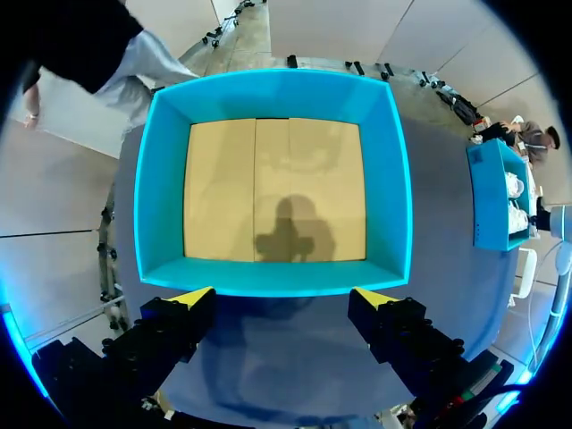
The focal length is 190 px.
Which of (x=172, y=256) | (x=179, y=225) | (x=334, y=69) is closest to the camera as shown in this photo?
(x=172, y=256)

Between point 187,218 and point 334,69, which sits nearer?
point 187,218

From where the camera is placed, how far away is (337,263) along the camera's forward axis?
0.33 meters

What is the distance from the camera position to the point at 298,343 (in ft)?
1.13

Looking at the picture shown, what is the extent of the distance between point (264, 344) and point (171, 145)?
0.44m

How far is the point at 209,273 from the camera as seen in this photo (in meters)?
0.25

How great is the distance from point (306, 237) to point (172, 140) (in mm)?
303

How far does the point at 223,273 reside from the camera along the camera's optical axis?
260mm

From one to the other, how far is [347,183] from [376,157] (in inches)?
3.09

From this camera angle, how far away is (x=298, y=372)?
0.34 metres

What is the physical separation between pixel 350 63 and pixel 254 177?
1.53 m

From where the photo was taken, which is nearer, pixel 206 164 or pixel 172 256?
pixel 172 256

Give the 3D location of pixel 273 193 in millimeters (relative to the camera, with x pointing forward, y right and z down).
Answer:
(338, -20, -46)

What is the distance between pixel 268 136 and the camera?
337 millimetres

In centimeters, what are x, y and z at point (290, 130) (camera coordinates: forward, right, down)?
(33.7, 1.3, -17.2)

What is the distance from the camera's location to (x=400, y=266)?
0.22m

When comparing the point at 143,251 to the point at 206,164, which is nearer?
the point at 143,251

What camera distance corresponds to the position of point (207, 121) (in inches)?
13.14

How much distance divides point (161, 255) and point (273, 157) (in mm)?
263

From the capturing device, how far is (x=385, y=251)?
0.26m

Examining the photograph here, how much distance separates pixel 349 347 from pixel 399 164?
15.42 inches

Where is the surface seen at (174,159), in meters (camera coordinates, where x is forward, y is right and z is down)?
(0.294, -0.201, -0.109)

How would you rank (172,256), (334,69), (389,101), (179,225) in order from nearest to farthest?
1. (389,101)
2. (172,256)
3. (179,225)
4. (334,69)
